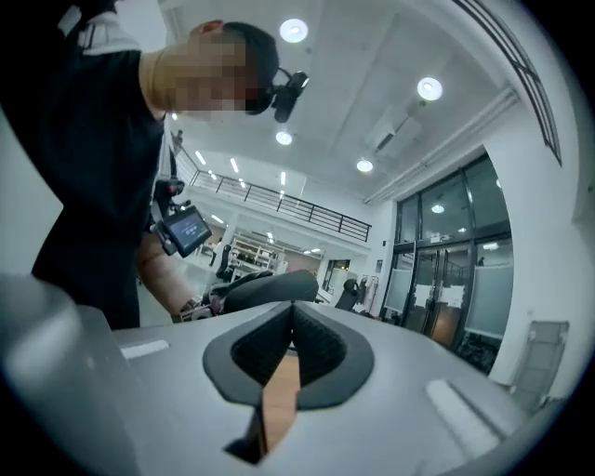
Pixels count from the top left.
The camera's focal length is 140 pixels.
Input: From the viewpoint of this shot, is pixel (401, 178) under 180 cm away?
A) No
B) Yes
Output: A
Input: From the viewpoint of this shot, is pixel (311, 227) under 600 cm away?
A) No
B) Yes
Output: B
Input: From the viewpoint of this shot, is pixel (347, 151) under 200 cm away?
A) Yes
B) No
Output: B
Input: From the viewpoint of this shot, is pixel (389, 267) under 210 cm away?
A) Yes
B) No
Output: B
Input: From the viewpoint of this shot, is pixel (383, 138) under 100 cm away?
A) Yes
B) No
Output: B
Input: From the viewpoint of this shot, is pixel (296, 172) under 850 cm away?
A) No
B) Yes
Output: B
